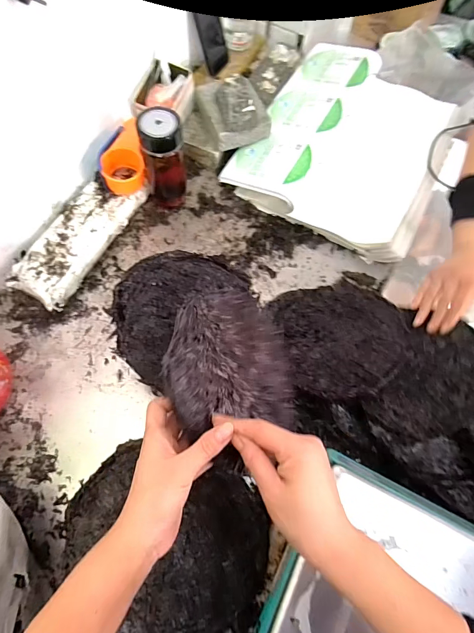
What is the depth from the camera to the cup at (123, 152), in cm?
71.4
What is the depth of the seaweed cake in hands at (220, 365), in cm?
41.6
